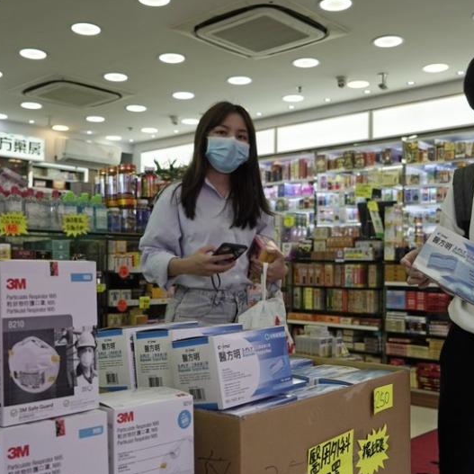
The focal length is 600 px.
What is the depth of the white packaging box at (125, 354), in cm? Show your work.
Edges: (96, 335), (199, 326)
Actual span ~ 23.3 cm
Span in pixels = sqrt((199 - 96)**2 + (335 - 326)**2) = 103 px
Distance = focal length * actual span / span in pixels = 600 * 23.3 / 103 = 135.7 cm
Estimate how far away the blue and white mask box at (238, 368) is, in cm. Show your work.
Edges: (172, 379), (289, 360)
Actual span ~ 23.7 cm
Span in pixels = sqrt((289 - 172)**2 + (379 - 360)**2) = 119 px
Distance = focal length * actual span / span in pixels = 600 * 23.7 / 119 = 119.5 cm
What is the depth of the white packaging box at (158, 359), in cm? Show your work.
Edges: (133, 338), (242, 329)
Actual span ~ 23.8 cm
Span in pixels = sqrt((242 - 133)**2 + (338 - 329)**2) = 109 px
Distance = focal length * actual span / span in pixels = 600 * 23.8 / 109 = 131.0 cm
